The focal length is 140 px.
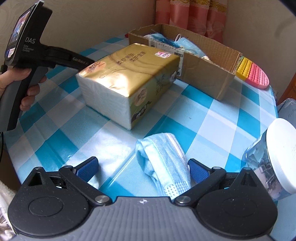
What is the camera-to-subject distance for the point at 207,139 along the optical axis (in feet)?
0.573

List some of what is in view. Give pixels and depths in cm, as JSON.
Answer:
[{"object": "folded light blue face mask", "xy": [162, 161], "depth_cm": 11.5}]

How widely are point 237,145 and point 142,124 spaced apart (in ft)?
0.474

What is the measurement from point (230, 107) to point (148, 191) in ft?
0.662

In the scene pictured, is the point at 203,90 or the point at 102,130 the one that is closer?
the point at 102,130

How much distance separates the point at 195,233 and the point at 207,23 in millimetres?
801

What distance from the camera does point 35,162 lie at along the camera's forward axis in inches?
5.74

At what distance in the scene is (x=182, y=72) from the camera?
0.234 meters

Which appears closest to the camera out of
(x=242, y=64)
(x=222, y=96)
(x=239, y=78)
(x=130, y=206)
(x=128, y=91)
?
(x=130, y=206)

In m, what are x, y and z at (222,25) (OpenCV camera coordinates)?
(0.545, -0.696, 0.633)

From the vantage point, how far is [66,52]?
0.479 feet

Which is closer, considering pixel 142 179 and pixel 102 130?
pixel 142 179

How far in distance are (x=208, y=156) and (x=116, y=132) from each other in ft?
0.411

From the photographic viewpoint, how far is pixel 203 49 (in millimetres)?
280

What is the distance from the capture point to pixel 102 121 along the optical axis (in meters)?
0.190

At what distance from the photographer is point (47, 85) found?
9.85 inches

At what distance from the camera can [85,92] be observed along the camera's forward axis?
182 millimetres

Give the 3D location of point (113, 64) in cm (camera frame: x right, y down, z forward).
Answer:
(-3.9, -8.5, 16.9)
